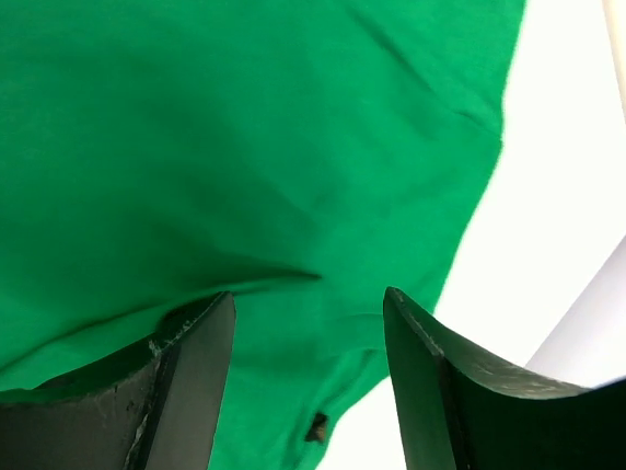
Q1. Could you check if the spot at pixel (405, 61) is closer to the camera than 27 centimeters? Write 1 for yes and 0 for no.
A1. 1

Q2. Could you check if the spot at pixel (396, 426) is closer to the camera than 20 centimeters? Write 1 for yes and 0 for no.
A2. 0

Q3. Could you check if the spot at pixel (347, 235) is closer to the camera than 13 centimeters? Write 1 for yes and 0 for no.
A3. 0

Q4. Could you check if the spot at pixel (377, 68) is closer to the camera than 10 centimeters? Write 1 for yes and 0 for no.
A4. 0

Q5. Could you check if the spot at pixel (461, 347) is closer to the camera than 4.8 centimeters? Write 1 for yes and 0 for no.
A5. 0

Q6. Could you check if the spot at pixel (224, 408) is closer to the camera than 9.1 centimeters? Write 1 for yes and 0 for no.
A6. 0

